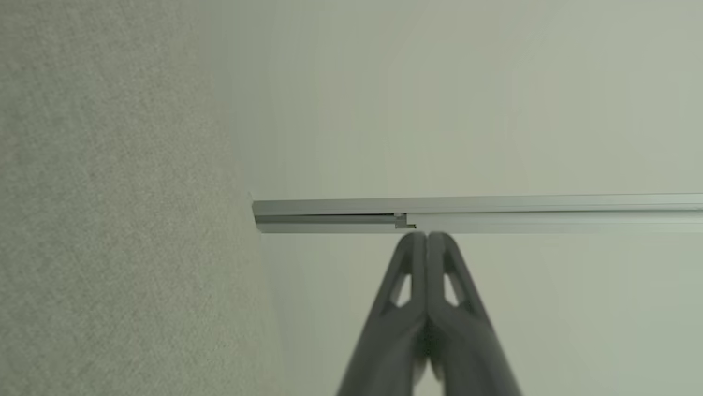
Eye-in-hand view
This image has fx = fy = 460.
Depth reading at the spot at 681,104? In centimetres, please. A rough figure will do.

60 cm

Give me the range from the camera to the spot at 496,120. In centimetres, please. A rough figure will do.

66 cm

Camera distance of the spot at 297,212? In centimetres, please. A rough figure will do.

79 cm

